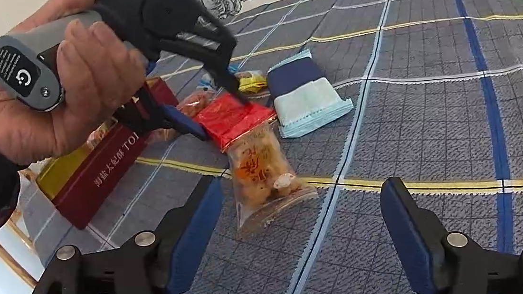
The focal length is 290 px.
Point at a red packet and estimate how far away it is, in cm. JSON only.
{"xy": [234, 116], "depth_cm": 27.9}
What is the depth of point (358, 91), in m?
0.254
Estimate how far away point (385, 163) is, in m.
0.181
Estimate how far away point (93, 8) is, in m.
0.158
